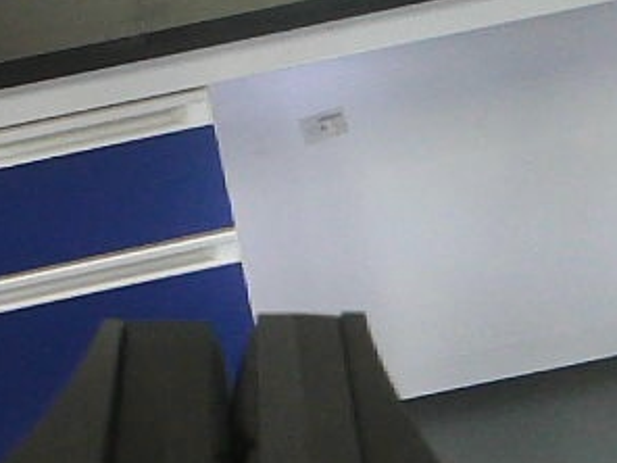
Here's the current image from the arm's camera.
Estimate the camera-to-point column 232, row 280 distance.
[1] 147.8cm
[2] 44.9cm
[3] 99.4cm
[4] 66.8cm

[3] 99.4cm

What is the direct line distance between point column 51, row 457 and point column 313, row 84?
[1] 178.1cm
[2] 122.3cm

[2] 122.3cm

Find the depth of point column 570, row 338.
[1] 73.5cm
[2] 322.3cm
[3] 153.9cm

[3] 153.9cm

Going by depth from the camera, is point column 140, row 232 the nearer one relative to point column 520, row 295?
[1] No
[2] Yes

[2] Yes

